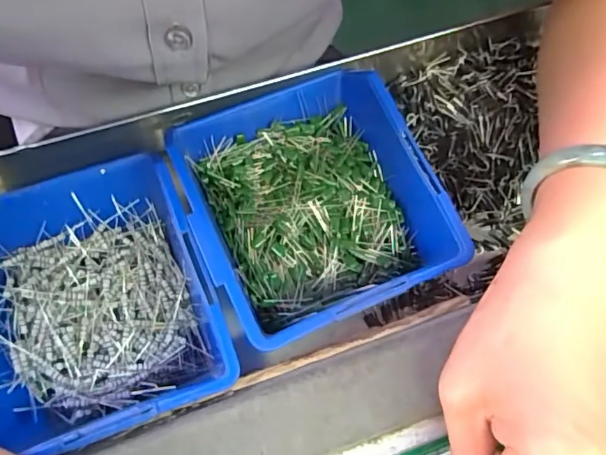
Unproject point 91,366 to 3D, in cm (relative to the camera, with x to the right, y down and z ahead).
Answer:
(-10.9, 7.1, 24.3)

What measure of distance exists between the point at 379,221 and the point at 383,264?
2.5 centimetres

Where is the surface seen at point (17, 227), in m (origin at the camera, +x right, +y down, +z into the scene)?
(-0.155, 0.000, 0.258)

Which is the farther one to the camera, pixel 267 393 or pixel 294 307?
pixel 294 307

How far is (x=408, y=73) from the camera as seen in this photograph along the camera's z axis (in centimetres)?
33.2

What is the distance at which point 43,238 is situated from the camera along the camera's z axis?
0.868 ft

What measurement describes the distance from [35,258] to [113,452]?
0.12 m

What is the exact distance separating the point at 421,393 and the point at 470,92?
194 mm

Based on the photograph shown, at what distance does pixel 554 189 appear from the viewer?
0.22m

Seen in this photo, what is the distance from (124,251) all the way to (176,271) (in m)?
0.03

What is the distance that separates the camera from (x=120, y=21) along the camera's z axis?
21.0 cm

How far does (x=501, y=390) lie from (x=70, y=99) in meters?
0.28

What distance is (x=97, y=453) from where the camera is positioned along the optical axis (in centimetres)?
19.9

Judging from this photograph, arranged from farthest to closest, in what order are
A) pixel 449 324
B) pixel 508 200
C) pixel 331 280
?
pixel 508 200, pixel 331 280, pixel 449 324

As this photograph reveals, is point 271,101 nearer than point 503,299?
No

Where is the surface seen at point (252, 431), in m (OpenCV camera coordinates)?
(-0.022, 0.090, 0.210)

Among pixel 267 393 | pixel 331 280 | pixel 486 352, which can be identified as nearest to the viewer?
pixel 486 352

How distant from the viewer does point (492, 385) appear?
187 millimetres

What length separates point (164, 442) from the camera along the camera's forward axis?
20.4cm

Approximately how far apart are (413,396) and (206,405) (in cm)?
9.4

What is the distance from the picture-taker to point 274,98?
285 mm

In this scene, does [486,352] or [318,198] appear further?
[318,198]

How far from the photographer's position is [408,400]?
0.732 ft
